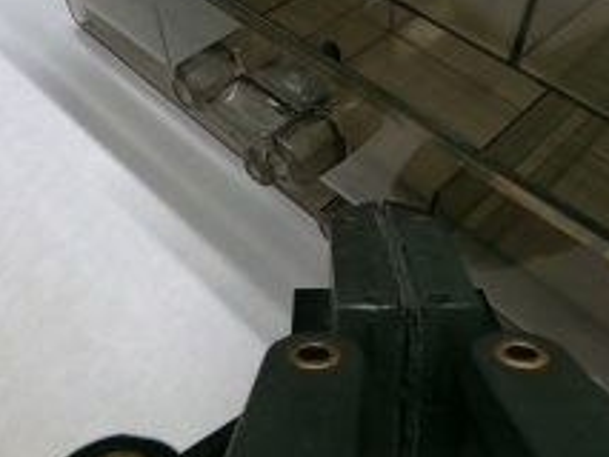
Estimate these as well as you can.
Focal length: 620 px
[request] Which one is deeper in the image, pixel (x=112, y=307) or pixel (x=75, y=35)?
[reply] pixel (x=75, y=35)
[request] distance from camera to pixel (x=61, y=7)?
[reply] 8.5 in
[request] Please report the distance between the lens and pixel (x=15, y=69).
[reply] 7.8 in
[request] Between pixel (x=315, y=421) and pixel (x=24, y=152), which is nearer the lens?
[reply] pixel (x=315, y=421)
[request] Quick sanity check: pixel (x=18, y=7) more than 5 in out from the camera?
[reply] yes
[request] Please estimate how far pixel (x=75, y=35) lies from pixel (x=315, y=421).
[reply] 7.4 in
